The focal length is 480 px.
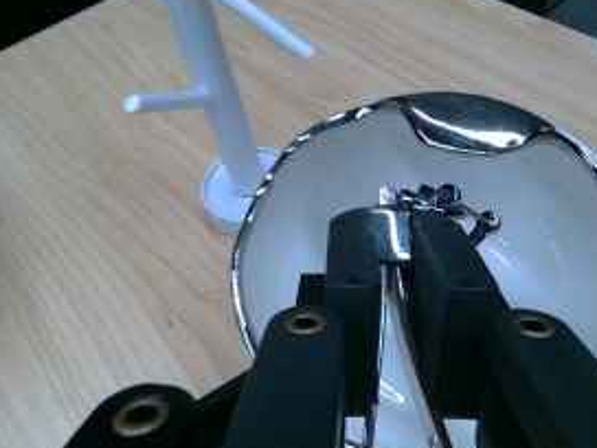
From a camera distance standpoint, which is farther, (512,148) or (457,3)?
(457,3)

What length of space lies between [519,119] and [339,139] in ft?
0.210

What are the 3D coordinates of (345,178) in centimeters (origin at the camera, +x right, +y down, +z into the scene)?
(2.0, -1.9, 20.0)

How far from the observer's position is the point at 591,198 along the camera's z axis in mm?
142

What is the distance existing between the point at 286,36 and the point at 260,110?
0.158 metres

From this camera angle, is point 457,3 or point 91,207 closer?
point 91,207

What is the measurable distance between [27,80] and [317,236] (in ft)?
1.095

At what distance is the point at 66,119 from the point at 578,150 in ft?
1.171

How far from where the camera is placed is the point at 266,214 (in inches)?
7.05

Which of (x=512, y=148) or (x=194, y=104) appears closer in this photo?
(x=512, y=148)

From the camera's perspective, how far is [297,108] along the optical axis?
0.343m

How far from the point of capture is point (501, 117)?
0.141 metres

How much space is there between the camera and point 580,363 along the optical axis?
6.0 centimetres

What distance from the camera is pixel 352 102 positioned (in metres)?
0.338

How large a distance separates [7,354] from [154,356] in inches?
3.20

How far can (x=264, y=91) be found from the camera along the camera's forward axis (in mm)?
360

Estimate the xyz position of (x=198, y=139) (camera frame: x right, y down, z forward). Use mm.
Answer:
(-67, -58, 340)

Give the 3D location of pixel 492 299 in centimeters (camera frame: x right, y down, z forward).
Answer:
(3.2, 1.2, 7.5)

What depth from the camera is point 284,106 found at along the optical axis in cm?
34.6

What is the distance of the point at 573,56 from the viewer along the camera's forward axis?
328 mm

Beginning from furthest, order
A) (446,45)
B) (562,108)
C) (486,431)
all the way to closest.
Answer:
(446,45) > (562,108) > (486,431)

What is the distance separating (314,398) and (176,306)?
0.216 m

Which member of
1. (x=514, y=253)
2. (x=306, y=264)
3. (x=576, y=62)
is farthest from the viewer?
(x=576, y=62)
